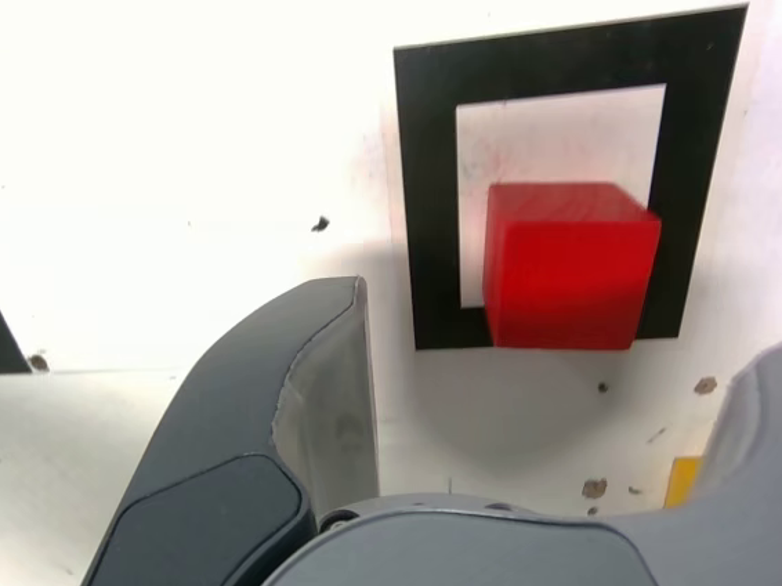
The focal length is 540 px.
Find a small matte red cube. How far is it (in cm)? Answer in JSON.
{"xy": [571, 248], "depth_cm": 14.5}
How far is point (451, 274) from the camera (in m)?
0.195
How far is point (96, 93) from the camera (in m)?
0.175
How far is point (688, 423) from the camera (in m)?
0.218
